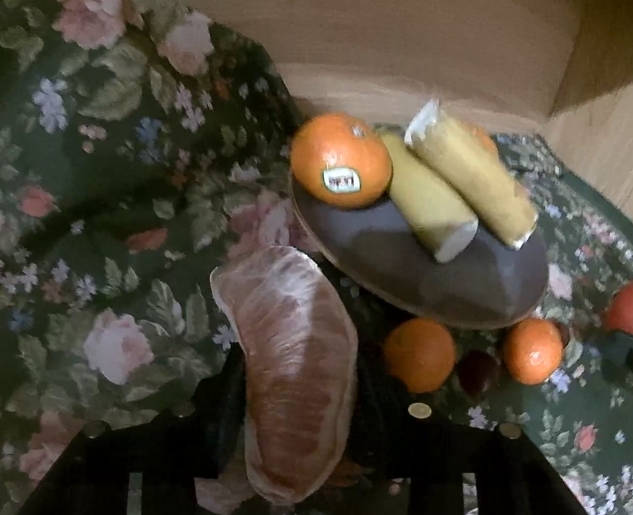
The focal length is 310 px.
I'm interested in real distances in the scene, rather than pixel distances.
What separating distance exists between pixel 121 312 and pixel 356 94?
27.8cm

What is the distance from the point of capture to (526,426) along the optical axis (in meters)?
0.114

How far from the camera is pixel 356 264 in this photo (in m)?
0.154

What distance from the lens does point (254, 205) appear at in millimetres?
184

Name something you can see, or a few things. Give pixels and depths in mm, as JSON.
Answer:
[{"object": "peeled pink pomelo segment", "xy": [298, 381], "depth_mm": 97}]

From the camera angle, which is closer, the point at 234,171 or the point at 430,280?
the point at 430,280

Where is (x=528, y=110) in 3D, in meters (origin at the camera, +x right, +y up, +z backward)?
(0.313, 0.219, -0.342)

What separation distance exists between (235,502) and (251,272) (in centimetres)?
9.4

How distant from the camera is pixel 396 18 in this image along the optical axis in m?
0.223

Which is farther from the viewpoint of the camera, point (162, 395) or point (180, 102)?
point (180, 102)

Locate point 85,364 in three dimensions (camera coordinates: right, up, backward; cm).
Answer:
(-10.5, -4.8, -10.7)

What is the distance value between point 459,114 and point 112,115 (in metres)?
0.362

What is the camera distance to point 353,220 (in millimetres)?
184

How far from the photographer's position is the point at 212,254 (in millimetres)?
158

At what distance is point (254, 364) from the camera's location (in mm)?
103

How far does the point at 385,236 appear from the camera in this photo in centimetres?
18.2

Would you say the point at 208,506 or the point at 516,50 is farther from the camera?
the point at 516,50

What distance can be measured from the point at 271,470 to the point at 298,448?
0.012 meters
